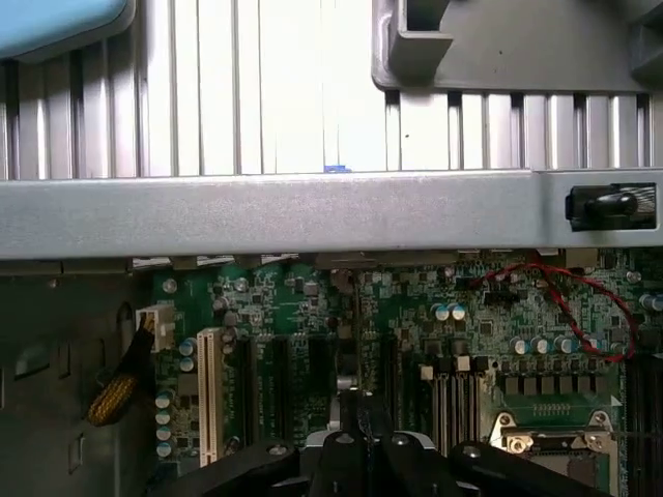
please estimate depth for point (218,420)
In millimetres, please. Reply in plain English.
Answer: In camera coordinates, point (218,420) has a depth of 228 millimetres.
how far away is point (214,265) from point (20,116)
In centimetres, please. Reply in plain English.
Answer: The Euclidean distance from point (20,116) to point (214,265) measures 16 centimetres.
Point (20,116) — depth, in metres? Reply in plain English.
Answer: The distance between the lens and point (20,116) is 0.25 metres.
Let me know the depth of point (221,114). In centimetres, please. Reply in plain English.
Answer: The z-distance from the camera to point (221,114) is 25 centimetres.
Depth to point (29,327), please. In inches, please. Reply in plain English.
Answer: Point (29,327) lies at roughly 6 inches from the camera.
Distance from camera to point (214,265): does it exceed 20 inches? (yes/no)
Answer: No.
